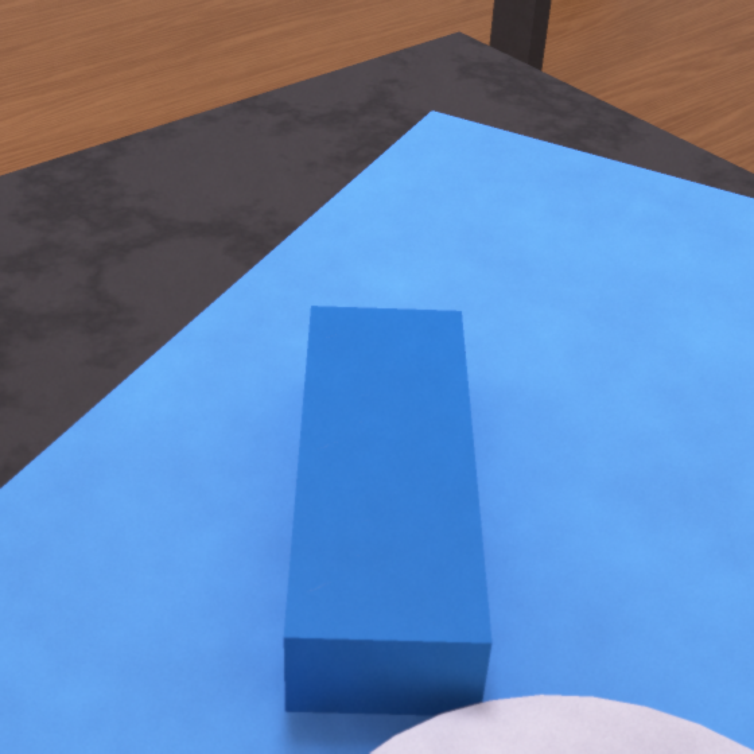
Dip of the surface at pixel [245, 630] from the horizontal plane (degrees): 0
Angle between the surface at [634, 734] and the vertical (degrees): 79
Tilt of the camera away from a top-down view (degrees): 51
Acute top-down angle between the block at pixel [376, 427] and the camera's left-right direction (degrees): 90
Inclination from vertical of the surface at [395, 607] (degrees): 90
